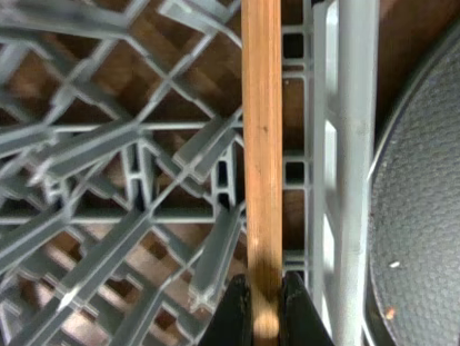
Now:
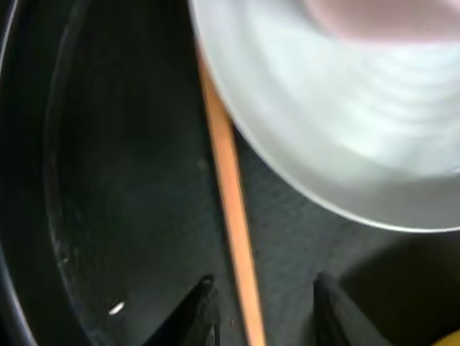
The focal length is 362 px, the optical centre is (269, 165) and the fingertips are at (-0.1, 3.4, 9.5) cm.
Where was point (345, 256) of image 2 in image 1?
out of view
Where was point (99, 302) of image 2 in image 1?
[383, 253]
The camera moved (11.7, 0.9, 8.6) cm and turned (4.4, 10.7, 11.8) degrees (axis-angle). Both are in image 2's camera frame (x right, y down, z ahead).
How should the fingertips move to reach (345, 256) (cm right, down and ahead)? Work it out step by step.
Same point in image 1: out of view, so can't triangulate
Depth by eye ≈ 16.7 cm
Right of the camera = (x − centre x) × depth ÷ focal length = (345 − 269) × 16.7 ÷ 362 = 3.5 cm
Down from the camera = (y − centre y) × depth ÷ focal length = (256 − 165) × 16.7 ÷ 362 = 4.2 cm
Offset = (right, down, depth) − fingertips = (3.5, 4.2, 16.7) − (-0.1, 3.4, 9.5) = (3.6, 0.8, 7.2) cm
If I closed now, would that point be between the fingertips? no
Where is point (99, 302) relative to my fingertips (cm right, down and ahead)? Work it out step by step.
Same point in image 1: (383, 253)
Lens distortion: small
With the camera's turn undone = (383, 253) rotated by (-4.4, -10.7, -11.8) degrees = (332, 260)
Disparity in x = 332 − 99 = 233 px
Pixels from centre = 332 − 269 = 63 px
Depth = (focal length × move right − pixels from centre × move ahead) ÷ disparity = (362 × 11.7 − 63 × 8.6) ÷ 233 = (4235.4 − 541.8) ÷ 233 = 3693.6 ÷ 233 = 15.9 cm
Right of the camera ≈ -7.6 cm
Down from the camera ≈ 6.1 cm
Offset = (right, down, depth) − fingertips = (-7.6, 6.1, 15.9) − (-0.1, 3.4, 9.5) = (-7.5, 2.7, 6.4) cm
If I closed now, would that point be between the fingertips? no
